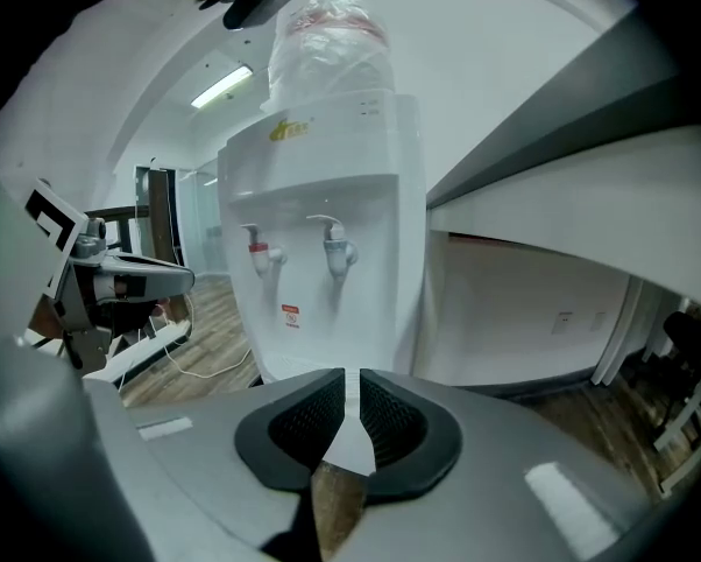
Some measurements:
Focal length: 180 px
| the spot at pixel (464,185) z distance from camera | 14.6 cm |
| range delta the spot at pixel (341,364) minus the spot at pixel (345,244) | 9.6 cm |
| the spot at pixel (461,380) compared to the spot at pixel (493,182), nearer | the spot at pixel (493,182) |
| the spot at pixel (461,358) range from camera | 53.8 cm |
| the spot at pixel (362,123) distance from viewpoint | 14.1 cm |
